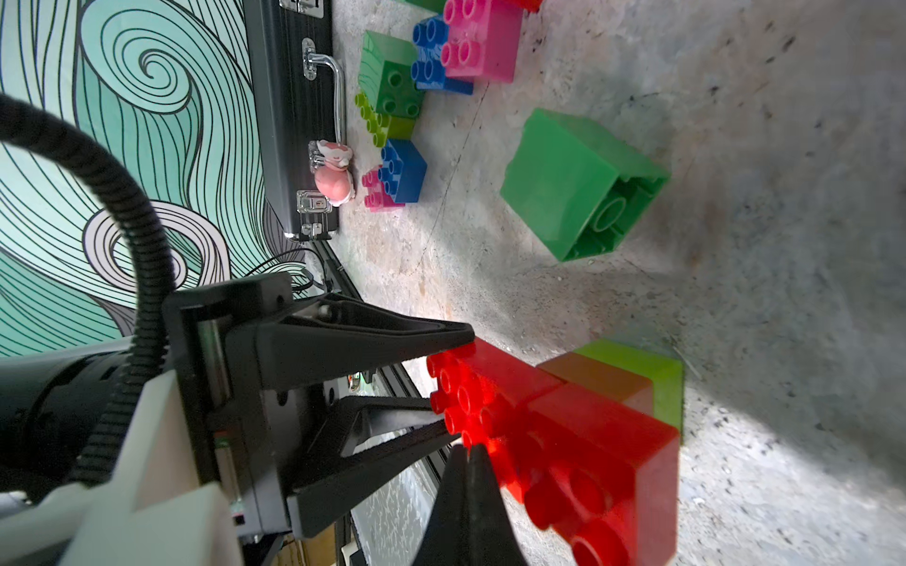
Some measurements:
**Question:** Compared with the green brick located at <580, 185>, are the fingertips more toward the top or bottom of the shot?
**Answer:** bottom

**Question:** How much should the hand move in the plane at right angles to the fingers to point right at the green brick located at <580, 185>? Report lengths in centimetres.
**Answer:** right by 3.5 and up by 6.9

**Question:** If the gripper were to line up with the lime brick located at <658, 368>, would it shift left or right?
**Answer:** right

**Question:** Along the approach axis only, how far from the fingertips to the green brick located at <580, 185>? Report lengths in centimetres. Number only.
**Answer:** 3.5

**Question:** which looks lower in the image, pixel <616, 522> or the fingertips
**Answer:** pixel <616, 522>

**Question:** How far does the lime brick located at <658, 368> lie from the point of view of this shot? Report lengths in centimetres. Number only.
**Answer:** 10.6

